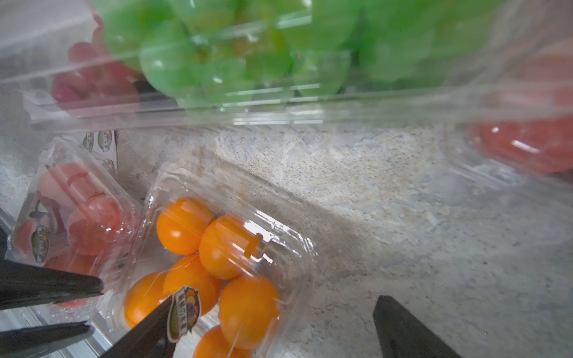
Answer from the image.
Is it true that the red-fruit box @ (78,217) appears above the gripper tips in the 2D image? yes
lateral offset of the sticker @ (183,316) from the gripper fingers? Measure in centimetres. left 4.2 centimetres
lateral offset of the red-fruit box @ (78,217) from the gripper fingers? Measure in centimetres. left 13.2 centimetres
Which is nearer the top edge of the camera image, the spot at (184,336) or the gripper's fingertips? the gripper's fingertips
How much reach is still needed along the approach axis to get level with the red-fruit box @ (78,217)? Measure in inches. 1.8 inches
